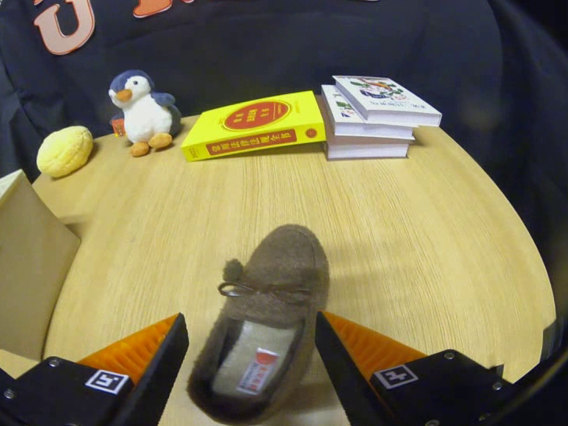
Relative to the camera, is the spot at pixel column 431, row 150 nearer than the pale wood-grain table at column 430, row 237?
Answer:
no
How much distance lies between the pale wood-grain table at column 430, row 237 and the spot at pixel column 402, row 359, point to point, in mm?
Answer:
Straight line: 257 mm.
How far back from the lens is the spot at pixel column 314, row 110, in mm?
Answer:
About 421 mm from the camera.
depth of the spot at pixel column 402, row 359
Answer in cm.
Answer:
It's about 8.5 cm away.
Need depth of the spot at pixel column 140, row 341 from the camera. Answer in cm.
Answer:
Looks like 9.6 cm.
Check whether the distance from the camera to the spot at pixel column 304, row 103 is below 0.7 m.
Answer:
yes
